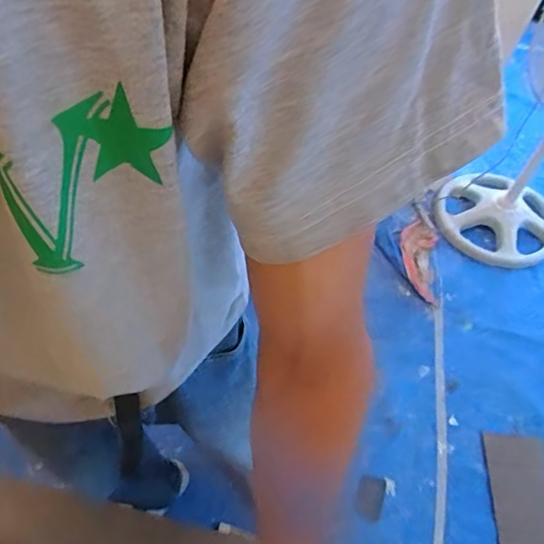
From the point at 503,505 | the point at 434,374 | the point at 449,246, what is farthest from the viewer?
the point at 449,246

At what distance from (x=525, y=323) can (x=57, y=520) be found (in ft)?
4.96

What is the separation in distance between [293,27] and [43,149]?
9.3cm

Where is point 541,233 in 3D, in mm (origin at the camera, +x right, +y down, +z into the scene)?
(917, -123, 1876)

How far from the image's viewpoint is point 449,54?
0.696ft

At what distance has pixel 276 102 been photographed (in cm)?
18.8

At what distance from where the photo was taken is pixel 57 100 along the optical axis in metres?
0.17

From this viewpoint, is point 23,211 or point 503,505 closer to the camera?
point 23,211

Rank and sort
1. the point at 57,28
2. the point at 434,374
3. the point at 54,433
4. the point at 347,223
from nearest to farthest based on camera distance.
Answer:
the point at 57,28 < the point at 347,223 < the point at 54,433 < the point at 434,374

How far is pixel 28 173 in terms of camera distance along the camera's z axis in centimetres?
17.3

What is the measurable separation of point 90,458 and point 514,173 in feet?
6.50

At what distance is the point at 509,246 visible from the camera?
1793 millimetres

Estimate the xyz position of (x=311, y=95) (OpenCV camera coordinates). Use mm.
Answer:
(13, -62, 189)

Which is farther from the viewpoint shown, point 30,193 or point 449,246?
point 449,246

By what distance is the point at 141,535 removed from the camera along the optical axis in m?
0.79

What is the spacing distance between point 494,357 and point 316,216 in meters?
1.56

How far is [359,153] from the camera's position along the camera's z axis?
8.58 inches

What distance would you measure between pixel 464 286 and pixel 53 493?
1.44 m

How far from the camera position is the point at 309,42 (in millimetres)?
178

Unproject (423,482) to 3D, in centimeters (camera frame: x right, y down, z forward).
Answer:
(39.5, 55.3, 131.9)

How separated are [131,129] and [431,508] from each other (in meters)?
1.36

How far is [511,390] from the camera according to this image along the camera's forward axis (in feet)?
5.01
